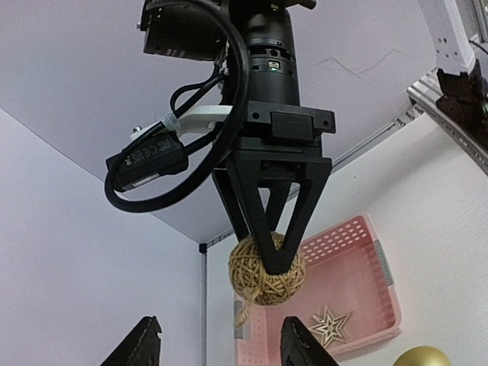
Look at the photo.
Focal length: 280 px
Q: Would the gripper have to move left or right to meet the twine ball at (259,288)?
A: Should be right.
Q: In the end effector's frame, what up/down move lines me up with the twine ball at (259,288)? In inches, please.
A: The up/down move of the end effector in its own frame that lines it up with the twine ball at (259,288) is 1.7 in down.
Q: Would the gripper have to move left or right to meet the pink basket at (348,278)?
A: Should be right.
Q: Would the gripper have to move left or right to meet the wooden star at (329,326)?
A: Should be right.
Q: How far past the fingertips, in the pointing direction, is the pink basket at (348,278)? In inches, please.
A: Close to 10.9 in.
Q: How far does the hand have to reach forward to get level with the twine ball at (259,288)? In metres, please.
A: Approximately 0.065 m.
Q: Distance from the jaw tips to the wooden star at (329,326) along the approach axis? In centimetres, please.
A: 21.6 cm or so.
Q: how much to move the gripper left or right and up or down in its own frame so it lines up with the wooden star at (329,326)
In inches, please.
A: The alignment correction needed for the wooden star at (329,326) in the tool frame is 7.5 in to the right and 12.4 in down.
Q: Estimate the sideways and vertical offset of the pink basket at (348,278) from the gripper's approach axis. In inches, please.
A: It's 9.1 in to the right and 10.0 in down.
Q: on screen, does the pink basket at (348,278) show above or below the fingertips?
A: In the image, the pink basket at (348,278) is above the fingertips.
